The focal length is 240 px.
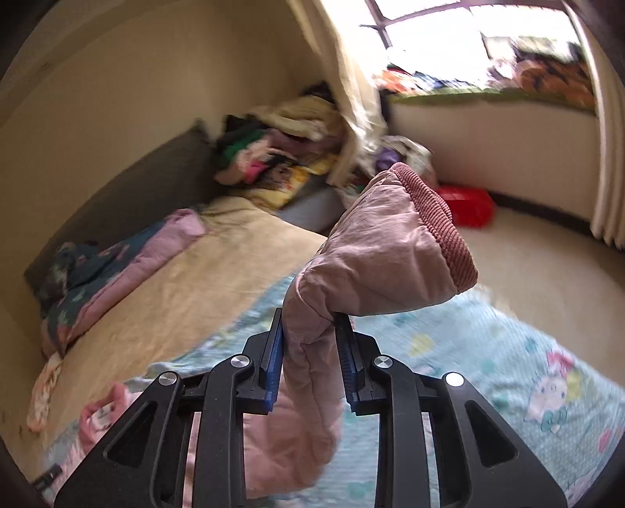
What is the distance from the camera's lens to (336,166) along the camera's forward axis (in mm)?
1381

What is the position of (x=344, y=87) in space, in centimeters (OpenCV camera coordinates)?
(19.4, -98.7, 114.0)

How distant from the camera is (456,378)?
2.38 inches

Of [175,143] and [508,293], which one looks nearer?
[508,293]

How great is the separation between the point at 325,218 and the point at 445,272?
1338 mm

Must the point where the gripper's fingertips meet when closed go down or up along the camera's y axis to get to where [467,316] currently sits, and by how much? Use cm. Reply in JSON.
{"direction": "down", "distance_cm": 4.1}

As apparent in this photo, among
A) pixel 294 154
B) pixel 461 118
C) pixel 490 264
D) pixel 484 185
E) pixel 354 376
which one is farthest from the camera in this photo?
pixel 294 154

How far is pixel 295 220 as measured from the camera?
1.33m

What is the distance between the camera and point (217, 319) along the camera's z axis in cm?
47.5

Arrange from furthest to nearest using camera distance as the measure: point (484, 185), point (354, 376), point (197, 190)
point (197, 190), point (484, 185), point (354, 376)

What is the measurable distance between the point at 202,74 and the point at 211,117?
0.47m

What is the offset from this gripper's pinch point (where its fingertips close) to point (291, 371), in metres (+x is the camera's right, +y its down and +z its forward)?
(-0.011, 0.022, -0.016)

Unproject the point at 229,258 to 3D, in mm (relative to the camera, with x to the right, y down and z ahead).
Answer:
(-248, 6, 701)

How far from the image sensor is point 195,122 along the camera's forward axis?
5.436ft

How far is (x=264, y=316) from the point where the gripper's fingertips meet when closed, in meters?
0.31

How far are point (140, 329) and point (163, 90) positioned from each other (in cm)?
199.8

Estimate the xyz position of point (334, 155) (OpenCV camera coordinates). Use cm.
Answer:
(14.9, -64.0, 142.5)

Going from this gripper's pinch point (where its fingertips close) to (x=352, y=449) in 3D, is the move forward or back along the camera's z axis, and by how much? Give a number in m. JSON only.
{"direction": "forward", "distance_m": 0.059}

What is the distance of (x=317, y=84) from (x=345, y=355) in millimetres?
1980

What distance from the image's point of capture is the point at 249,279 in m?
0.56

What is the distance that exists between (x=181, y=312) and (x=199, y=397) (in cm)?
59.5

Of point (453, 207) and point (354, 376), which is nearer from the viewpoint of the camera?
point (354, 376)

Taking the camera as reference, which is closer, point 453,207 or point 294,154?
point 453,207

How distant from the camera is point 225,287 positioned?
22.43 inches

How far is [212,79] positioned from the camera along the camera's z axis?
1.59m

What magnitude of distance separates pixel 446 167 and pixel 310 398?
141.1cm

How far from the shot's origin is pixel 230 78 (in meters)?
1.67
